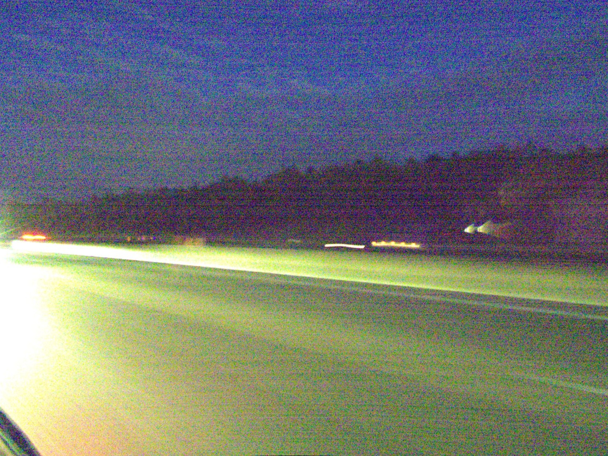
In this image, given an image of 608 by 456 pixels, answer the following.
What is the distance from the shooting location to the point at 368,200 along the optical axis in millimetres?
41840

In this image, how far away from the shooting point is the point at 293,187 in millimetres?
52135

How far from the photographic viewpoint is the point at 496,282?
8.45 metres

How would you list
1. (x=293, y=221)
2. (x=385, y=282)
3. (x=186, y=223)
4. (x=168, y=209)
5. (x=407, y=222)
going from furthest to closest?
(x=168, y=209) → (x=186, y=223) → (x=293, y=221) → (x=407, y=222) → (x=385, y=282)

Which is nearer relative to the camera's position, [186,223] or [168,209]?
[186,223]

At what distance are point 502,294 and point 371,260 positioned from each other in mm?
3371

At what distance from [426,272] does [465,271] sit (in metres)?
0.93

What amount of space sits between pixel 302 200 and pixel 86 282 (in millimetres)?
37446

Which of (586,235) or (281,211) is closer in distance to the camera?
(586,235)

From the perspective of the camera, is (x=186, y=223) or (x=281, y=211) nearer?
(x=281, y=211)

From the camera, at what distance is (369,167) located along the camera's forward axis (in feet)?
148

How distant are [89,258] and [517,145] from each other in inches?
1615

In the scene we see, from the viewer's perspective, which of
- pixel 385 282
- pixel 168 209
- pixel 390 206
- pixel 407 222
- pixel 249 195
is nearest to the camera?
pixel 385 282

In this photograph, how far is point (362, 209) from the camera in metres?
41.2

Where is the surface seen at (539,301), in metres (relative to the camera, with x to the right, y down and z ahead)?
(4.58, 1.40, 7.48)

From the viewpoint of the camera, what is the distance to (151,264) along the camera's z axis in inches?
671

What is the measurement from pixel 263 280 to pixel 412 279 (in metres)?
4.22

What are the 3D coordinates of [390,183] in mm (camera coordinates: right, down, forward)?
(9075, -4528, 40019)

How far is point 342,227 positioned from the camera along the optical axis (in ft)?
137

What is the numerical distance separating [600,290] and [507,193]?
25.9 metres

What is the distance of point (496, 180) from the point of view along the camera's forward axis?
35.3m

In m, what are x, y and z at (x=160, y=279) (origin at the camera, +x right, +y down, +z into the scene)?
(-4.40, 1.55, 11.54)

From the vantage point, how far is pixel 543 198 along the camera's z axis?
29.3m
